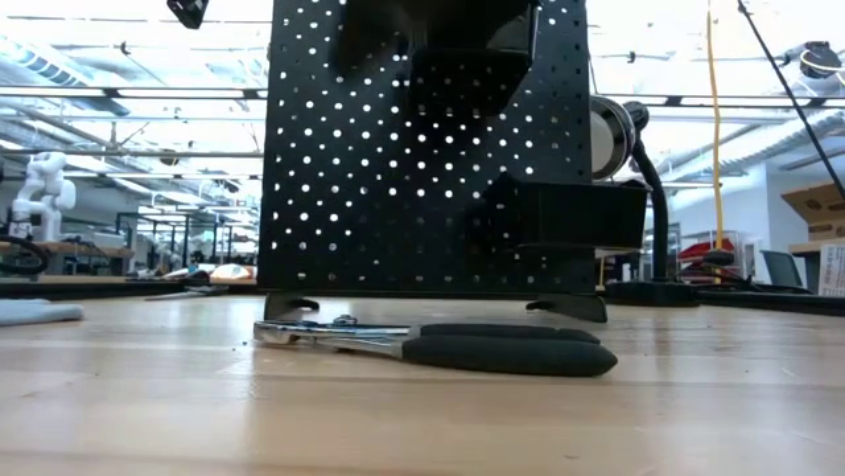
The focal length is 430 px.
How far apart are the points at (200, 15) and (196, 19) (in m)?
0.006
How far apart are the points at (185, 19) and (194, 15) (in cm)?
2.0
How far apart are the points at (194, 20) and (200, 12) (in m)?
0.017
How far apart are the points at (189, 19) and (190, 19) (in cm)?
0.2
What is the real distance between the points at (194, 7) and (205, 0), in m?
0.014
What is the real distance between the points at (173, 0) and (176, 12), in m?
0.014
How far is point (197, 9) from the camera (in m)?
0.485
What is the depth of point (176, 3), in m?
0.452
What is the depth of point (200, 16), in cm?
48.4
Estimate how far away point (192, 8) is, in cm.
48.5
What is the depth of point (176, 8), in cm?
45.3
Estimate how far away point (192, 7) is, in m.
0.485
